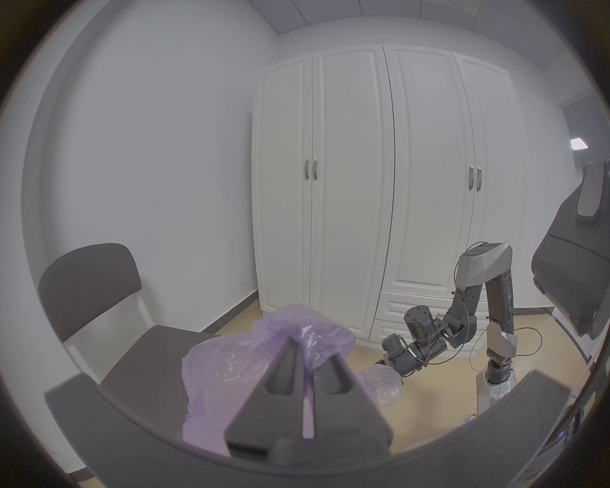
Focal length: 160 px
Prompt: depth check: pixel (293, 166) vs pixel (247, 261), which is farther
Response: Pixel (247, 261)

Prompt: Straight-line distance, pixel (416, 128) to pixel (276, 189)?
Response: 78 cm

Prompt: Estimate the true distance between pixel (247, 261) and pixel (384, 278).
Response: 103 cm

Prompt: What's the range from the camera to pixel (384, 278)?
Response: 79 cm

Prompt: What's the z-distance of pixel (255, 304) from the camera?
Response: 140 cm

